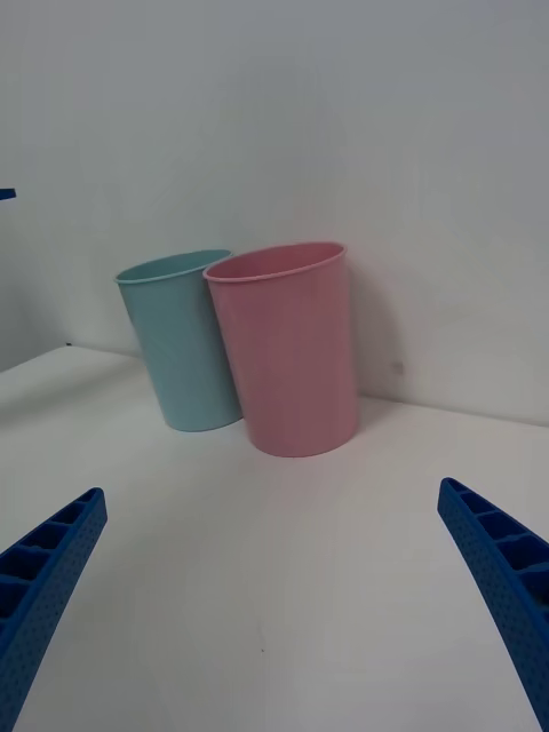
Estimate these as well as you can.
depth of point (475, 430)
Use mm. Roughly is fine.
About 519 millimetres.
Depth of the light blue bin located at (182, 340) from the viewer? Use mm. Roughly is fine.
About 571 millimetres.
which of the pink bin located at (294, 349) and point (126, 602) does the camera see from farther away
The pink bin located at (294, 349).
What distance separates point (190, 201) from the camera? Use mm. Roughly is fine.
About 673 millimetres.
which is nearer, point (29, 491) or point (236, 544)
Point (236, 544).
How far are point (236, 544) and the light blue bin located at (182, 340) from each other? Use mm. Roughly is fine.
About 262 millimetres.
